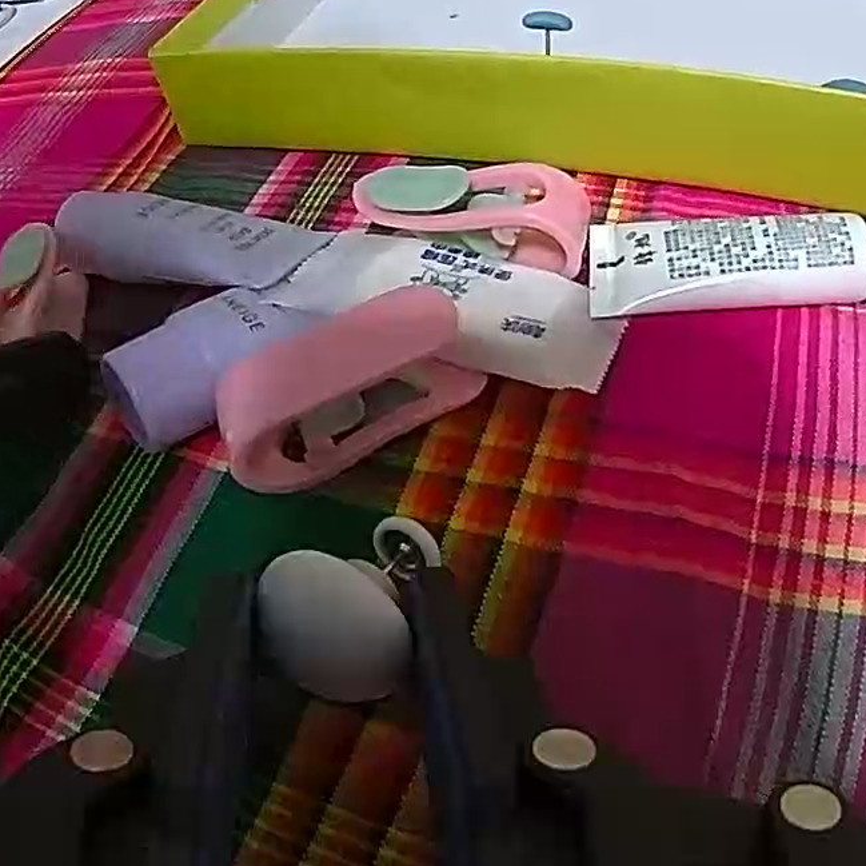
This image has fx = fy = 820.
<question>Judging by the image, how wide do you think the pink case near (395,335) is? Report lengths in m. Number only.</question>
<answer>0.026</answer>
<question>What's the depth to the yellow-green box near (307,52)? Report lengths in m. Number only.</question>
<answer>0.205</answer>
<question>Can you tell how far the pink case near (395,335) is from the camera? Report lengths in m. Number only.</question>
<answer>0.144</answer>
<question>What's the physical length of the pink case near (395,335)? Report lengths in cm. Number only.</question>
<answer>4.3</answer>
